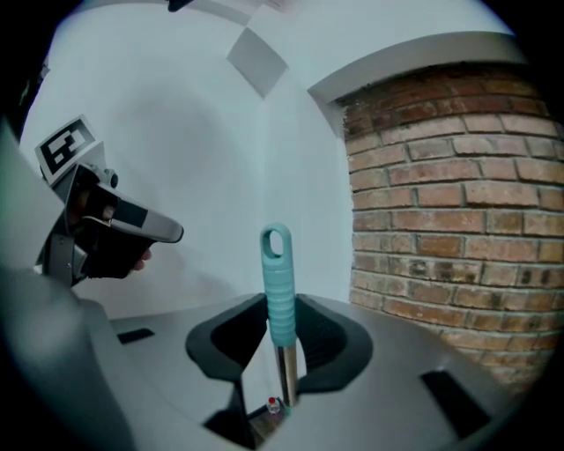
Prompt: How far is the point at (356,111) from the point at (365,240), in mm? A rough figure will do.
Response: 407

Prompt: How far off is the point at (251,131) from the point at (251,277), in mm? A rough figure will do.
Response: 431

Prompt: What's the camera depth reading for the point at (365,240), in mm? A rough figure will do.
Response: 338

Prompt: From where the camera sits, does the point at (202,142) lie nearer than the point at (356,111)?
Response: yes

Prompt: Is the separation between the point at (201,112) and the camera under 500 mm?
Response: yes

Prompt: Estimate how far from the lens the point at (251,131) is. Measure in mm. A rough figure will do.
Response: 347

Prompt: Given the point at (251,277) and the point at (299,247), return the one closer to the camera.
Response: point at (299,247)

